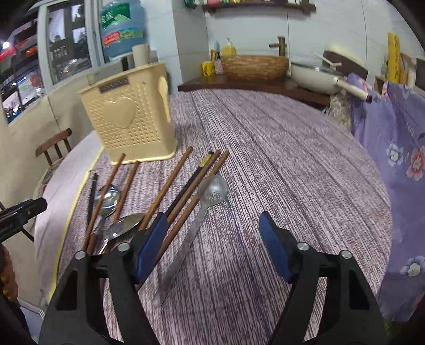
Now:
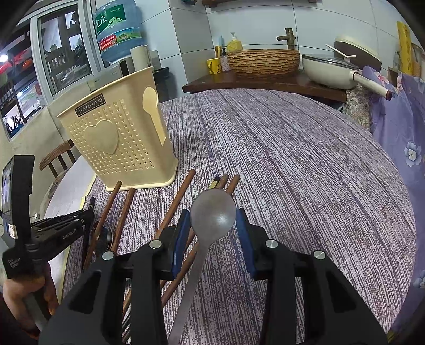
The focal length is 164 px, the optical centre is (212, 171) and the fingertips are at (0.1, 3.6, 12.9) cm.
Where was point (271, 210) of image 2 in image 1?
[255, 175]
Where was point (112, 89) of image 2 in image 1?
[135, 73]
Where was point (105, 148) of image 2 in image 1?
[119, 122]
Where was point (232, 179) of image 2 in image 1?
[223, 154]
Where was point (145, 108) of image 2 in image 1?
[160, 92]
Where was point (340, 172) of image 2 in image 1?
[314, 154]
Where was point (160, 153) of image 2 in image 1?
[166, 130]
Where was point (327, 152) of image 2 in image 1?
[303, 139]
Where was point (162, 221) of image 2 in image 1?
[165, 183]
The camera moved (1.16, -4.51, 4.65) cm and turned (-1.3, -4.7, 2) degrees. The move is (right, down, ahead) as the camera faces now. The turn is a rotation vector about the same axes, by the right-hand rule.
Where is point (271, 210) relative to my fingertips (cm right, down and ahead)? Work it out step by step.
Match in image 1: (255, 175)
Lens distortion: too large to triangulate
Depth: about 16.8 cm
Right of the camera: about 6.5 cm
Down from the camera: about 4.3 cm
From the fingertips = (right, down, depth) - fingertips = (6.5, 4.3, 16.8) - (0.1, 3.6, 12.9) = (6.4, 0.7, 3.9) cm
Between the fingers? no
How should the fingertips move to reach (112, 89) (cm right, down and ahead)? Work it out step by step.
Match in image 1: (135, 73)
Lens distortion: too large to triangulate
Depth: about 12.6 cm
Right of the camera: about -10.1 cm
Down from the camera: about -8.2 cm
From the fingertips = (right, down, depth) - fingertips = (-10.1, -8.2, 12.6) - (0.1, 3.6, 12.9) = (-10.2, -11.8, -0.3) cm
Between the fingers? no
